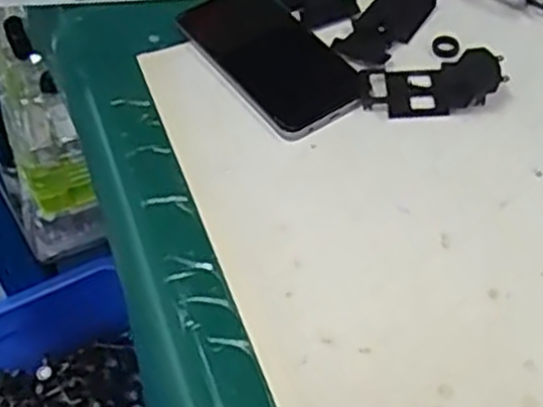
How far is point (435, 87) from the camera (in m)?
0.532
